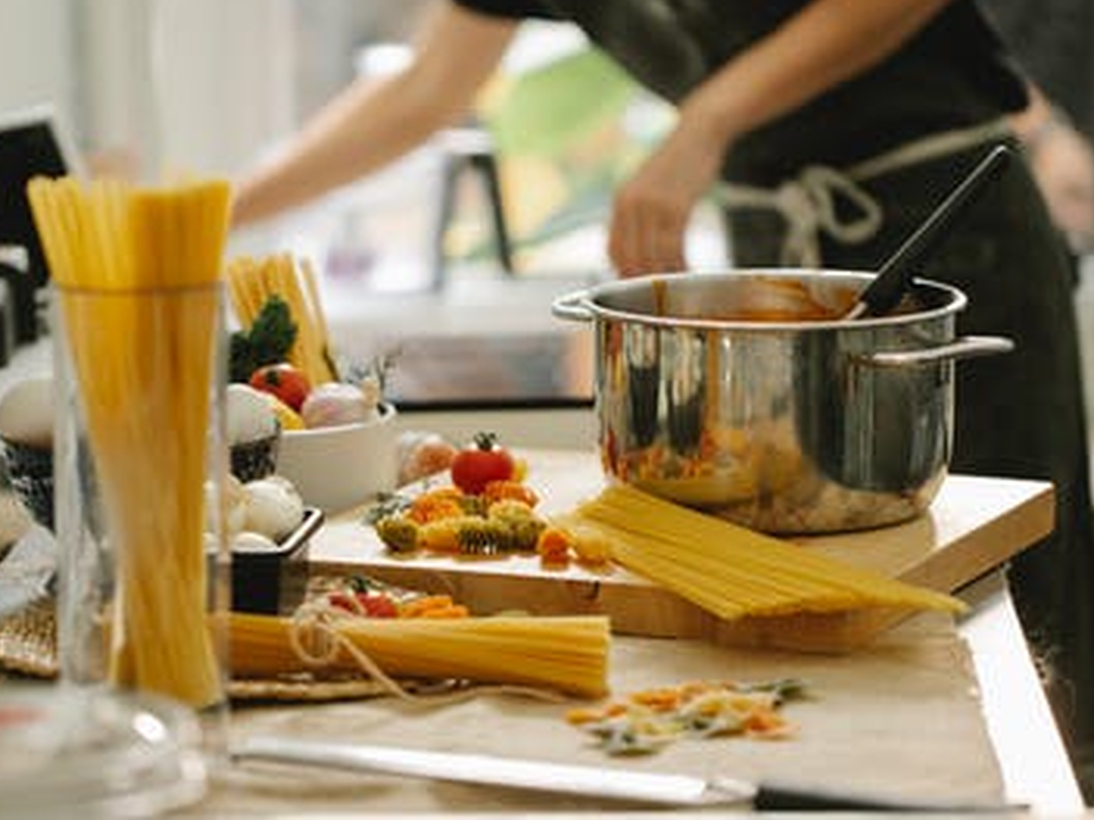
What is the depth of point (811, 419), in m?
2.223
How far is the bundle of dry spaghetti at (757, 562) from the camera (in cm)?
214.3
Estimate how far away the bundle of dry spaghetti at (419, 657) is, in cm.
202.4
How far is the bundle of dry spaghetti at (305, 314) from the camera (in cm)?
250.8
